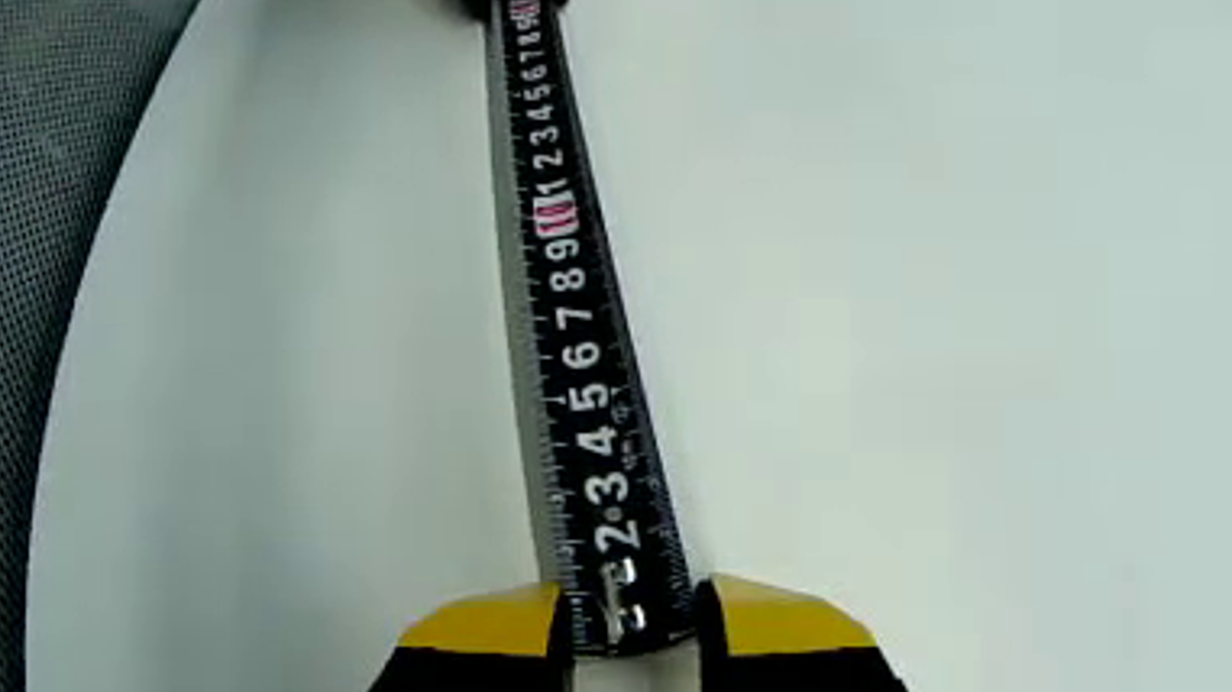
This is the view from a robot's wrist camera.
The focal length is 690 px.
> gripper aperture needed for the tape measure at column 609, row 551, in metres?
0.026
